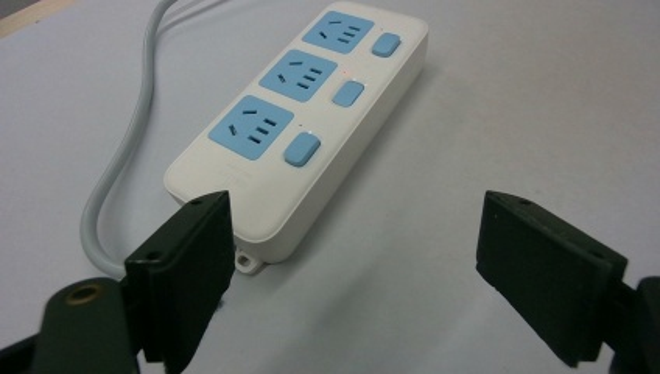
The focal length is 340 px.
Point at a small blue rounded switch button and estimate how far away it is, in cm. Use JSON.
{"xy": [301, 150], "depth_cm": 16.3}
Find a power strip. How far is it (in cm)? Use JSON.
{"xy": [276, 151], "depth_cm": 16.6}
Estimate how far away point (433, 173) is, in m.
0.18
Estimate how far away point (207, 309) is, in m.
0.08
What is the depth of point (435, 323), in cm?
14.2
